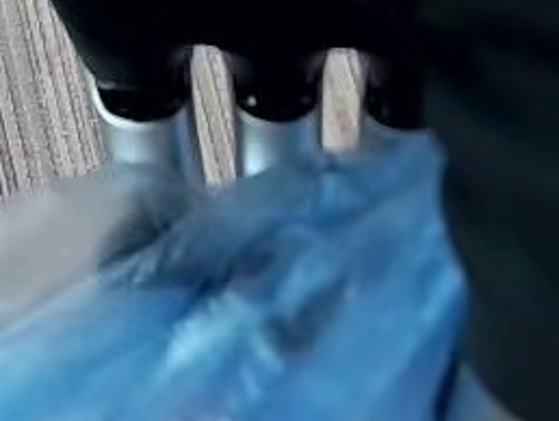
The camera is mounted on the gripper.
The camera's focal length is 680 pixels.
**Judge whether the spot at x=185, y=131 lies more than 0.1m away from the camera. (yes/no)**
yes

